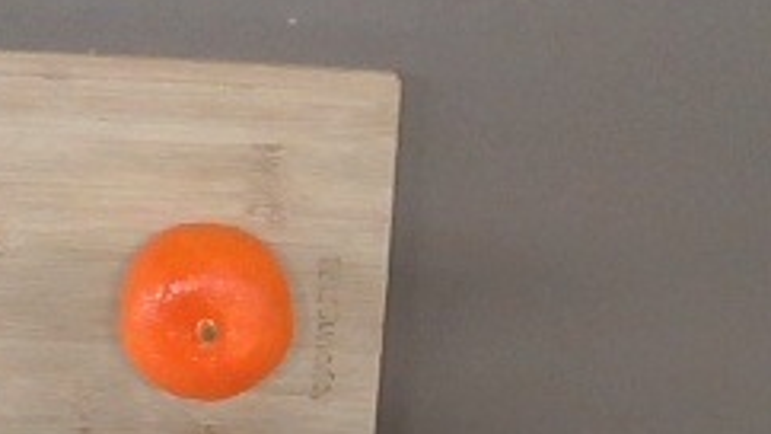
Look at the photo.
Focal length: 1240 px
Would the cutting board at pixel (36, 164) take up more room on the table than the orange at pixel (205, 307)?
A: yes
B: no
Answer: A
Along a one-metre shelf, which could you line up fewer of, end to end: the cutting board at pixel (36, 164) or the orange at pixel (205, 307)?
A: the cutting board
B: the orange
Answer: A
